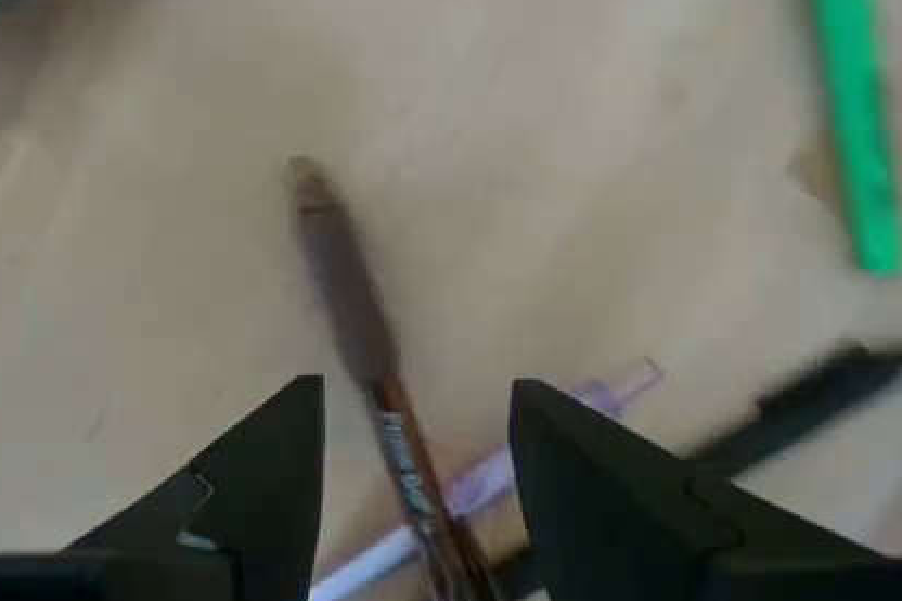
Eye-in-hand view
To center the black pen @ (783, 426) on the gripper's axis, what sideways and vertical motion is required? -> Right: 10.0 cm, then down: 4.0 cm.
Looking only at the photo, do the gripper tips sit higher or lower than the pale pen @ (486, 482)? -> Higher.
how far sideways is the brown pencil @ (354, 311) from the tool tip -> Left: 1.0 cm.
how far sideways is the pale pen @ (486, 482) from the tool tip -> Right: 2.2 cm.
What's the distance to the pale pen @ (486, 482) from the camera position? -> 17.0 cm.
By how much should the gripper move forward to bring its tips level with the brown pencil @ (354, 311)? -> 4.1 cm.
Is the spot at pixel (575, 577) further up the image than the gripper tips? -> No.
